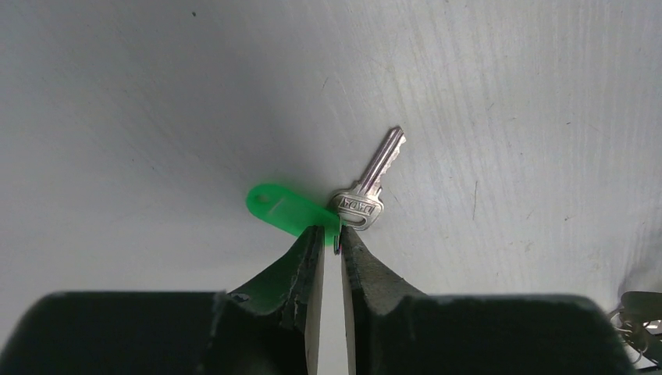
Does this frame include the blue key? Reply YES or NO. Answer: NO.
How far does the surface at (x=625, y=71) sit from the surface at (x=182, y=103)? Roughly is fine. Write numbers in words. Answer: Fifteen centimetres.
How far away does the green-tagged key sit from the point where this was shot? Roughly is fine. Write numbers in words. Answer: Fifteen centimetres.
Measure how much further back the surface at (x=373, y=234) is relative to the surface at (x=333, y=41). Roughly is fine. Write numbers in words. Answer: Six centimetres.
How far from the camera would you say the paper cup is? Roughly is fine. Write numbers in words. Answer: Not in view.
